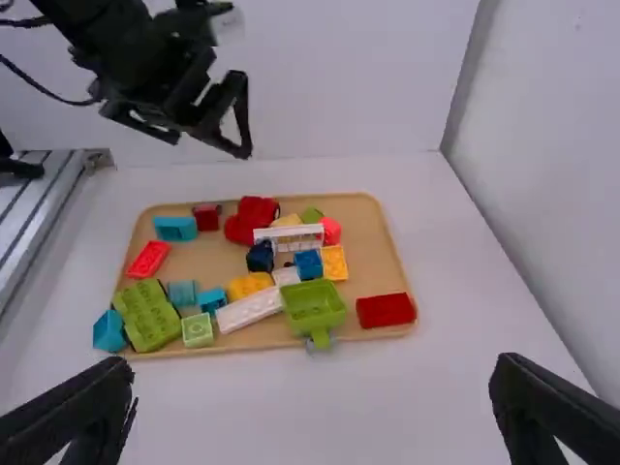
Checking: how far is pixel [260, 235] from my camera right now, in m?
About 0.517 meters.
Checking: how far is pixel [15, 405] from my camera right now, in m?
About 0.393 meters.
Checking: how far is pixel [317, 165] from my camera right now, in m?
About 0.715 meters.
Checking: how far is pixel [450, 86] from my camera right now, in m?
About 0.671 meters.
